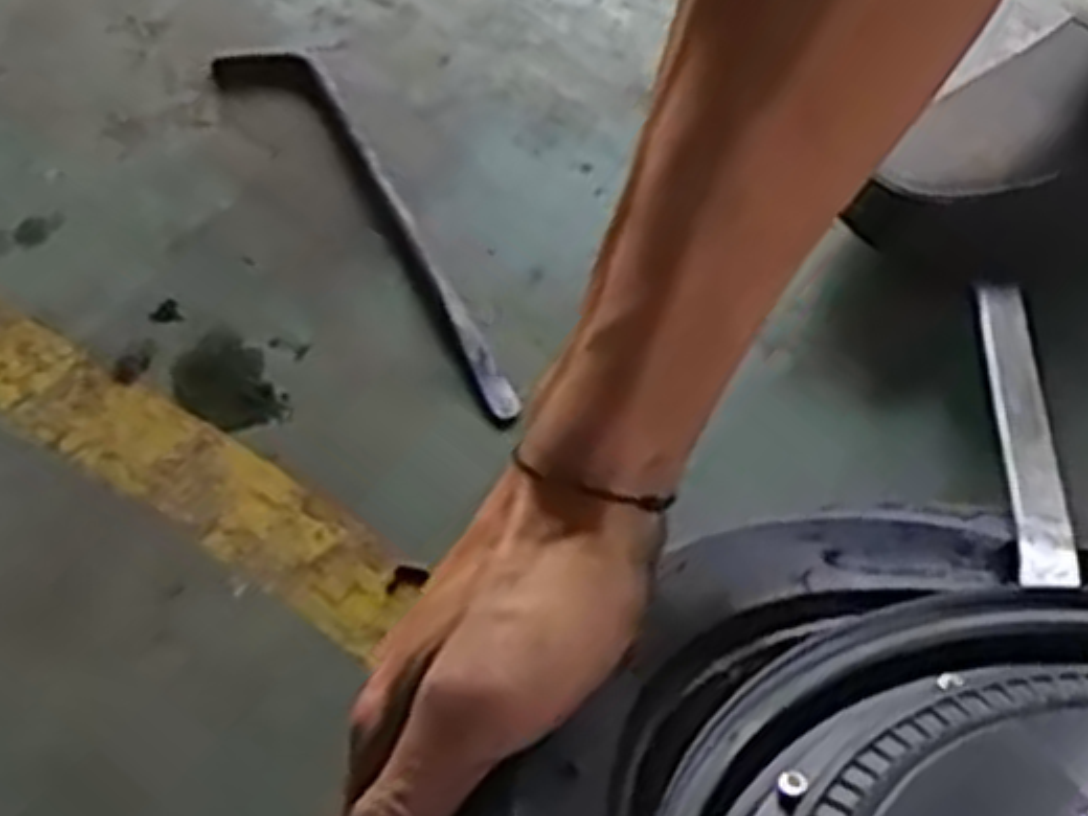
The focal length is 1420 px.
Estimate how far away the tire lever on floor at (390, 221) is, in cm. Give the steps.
Edges: (232, 50), (522, 409)
Real size ≈ 22.7 cm
Size in the image = √((522 − 232)² + (409 − 50)²) = 461 px
Depth = focal length × real size ÷ size in the image = 1420 × 22.7 ÷ 461 = 69.9 cm
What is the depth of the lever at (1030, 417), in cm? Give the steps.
Edges: (1003, 286), (1052, 587)
Real size ≈ 11.8 cm
Size in the image = √((1052 − 1003)² + (587 − 286)²) = 305 px
Depth = focal length × real size ÷ size in the image = 1420 × 11.8 ÷ 305 = 54.9 cm
